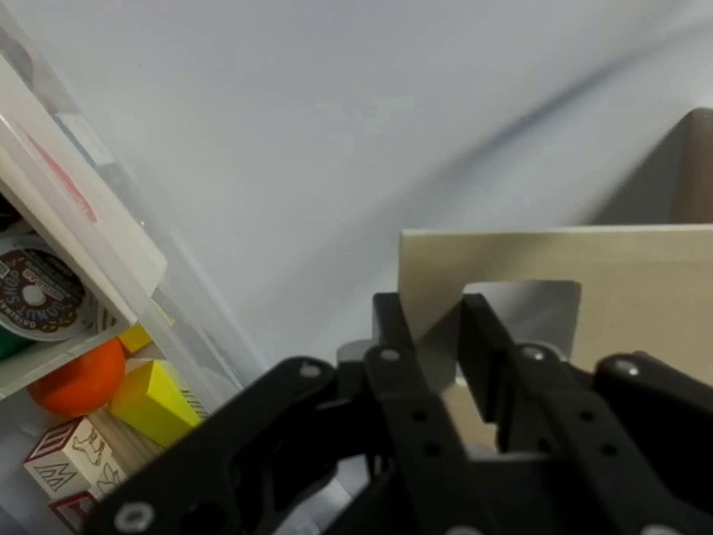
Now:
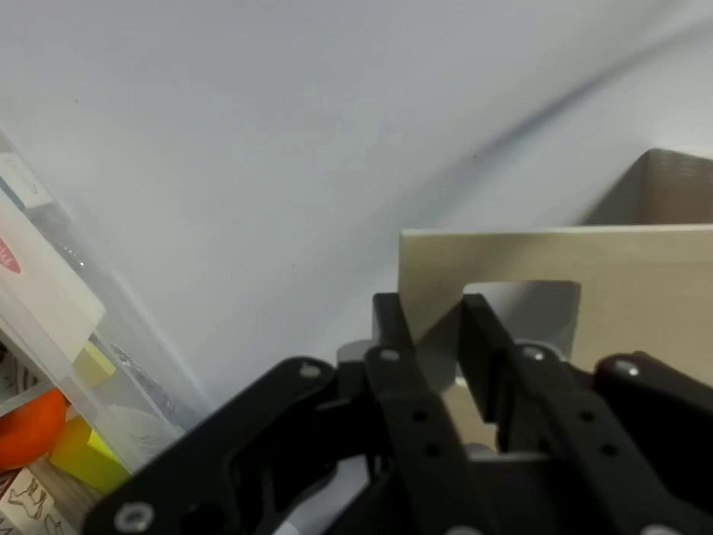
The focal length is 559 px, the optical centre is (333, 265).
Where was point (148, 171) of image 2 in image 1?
[205, 134]
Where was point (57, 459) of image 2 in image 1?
[117, 409]
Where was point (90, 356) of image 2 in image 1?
[154, 307]
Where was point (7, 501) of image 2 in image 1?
[72, 447]
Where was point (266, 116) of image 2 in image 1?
[319, 80]
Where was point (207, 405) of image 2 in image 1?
[257, 364]
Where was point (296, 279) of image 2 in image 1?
[344, 239]
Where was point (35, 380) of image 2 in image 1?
[113, 321]
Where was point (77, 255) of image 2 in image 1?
[137, 214]
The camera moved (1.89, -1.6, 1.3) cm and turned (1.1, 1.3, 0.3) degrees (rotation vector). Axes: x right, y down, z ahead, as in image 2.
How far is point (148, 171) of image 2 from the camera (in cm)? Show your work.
Same point in image 1: (205, 134)
Lens distortion: small
Without the rotation = (205, 134) rotated by (-1.1, -1.3, -0.3) degrees = (192, 145)
Disparity in x = 192 - 148 = 44 px
Pixels from centre = 192 - 333 = -141 px
Depth = (focal length * move right - pixels from centre * move ahead) / disparity = (559 * 1.89 - (-141) * 1.3) / 44 = (1056.51 - (-183.3)) / 44 = 1239.81 / 44 = 28.2 cm
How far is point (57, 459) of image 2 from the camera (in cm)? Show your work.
Same point in image 1: (117, 409)
Lens distortion: small
Without the rotation = (117, 409) rotated by (-1.1, -1.3, -0.3) degrees = (102, 423)
Disparity in x = 102 - 57 = 45 px
Pixels from centre = 102 - 333 = -231 px
Depth = (focal length * move right - pixels from centre * move ahead) / disparity = (559 * 1.89 - (-231) * 1.3) / 45 = (1056.51 - (-300.3)) / 45 = 1356.81 / 45 = 30.2 cm
